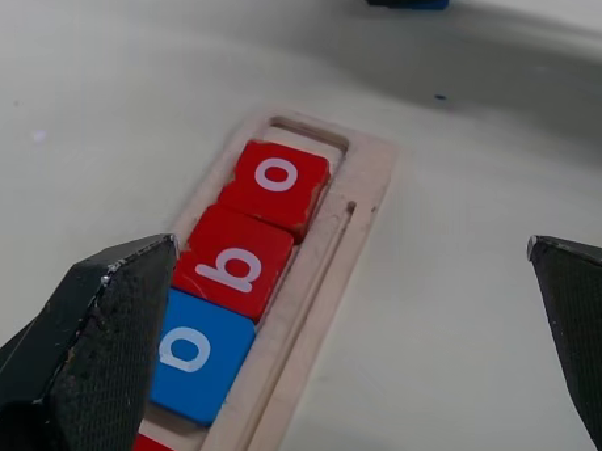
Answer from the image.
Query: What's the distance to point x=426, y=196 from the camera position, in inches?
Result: Point x=426, y=196 appears at a camera distance of 7.3 inches.
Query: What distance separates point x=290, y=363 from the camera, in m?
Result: Point x=290, y=363 appears at a camera distance of 0.150 meters.
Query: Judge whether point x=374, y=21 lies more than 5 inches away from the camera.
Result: yes
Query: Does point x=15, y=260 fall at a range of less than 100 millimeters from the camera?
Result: no
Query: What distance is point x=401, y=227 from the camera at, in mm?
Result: The range from the camera to point x=401, y=227 is 178 millimeters.
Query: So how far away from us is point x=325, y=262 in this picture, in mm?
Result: The estimated depth of point x=325, y=262 from the camera is 169 millimeters.
